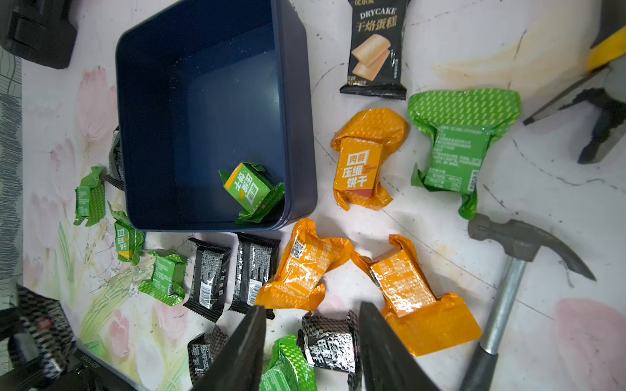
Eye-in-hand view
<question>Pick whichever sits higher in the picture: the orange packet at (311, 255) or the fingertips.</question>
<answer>In the picture, the orange packet at (311, 255) appears higher than the fingertips.</answer>
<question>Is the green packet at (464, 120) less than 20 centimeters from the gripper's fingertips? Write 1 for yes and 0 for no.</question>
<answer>1</answer>
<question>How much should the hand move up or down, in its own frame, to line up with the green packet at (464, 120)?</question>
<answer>The gripper's vertical error to the green packet at (464, 120), expressed in its own frame, is 6.1 centimeters up.</answer>
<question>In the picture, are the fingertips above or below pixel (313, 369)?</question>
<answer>The fingertips appear above pixel (313, 369) in the picture.</answer>
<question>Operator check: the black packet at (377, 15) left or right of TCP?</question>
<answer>The black packet at (377, 15) lies to the gripper's right.</answer>
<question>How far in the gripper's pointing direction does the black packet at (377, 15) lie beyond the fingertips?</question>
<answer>Projected onto the approach axis, the distance from the fingertips to the black packet at (377, 15) comes to 14.9 centimeters.</answer>
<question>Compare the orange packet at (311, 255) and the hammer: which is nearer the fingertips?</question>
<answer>Of the orange packet at (311, 255) and the hammer, the one the claw is nearest to is the orange packet.</answer>
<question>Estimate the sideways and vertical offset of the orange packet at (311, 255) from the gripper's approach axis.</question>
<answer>To line the gripper up with the orange packet at (311, 255) in its own frame, it should move 0.1 centimeters right and 3.8 centimeters down.</answer>
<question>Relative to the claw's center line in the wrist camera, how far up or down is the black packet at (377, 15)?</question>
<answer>In the gripper frame, the vertical correction needed to align with the black packet at (377, 15) is 12.7 centimeters up.</answer>
